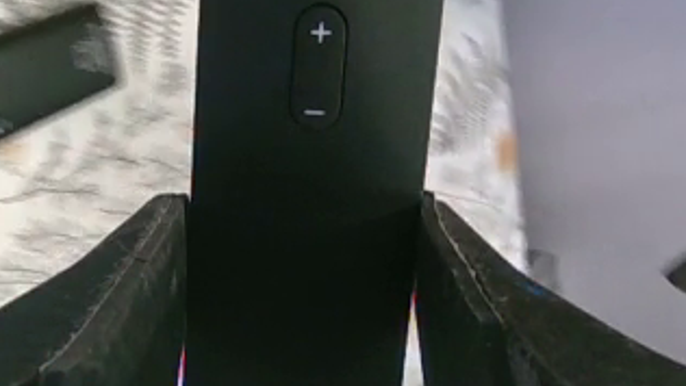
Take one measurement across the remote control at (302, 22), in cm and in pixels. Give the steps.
Actual span ≈ 3.6 cm
Edges: (201, 17), (440, 31)
Span in the image = √((440 − 201)² + (31 − 17)²) = 239 px
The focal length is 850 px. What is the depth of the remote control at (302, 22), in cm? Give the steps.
Depth = focal length × actual span ÷ span in the image = 850 × 3.6 ÷ 239 = 12.8 cm
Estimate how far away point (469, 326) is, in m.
0.095
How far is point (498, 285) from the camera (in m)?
0.099
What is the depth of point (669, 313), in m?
0.800
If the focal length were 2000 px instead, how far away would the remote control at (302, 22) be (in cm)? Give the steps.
Depth = focal length × actual span ÷ span in the image = 2000 × 3.6 ÷ 239 = 30.1 cm
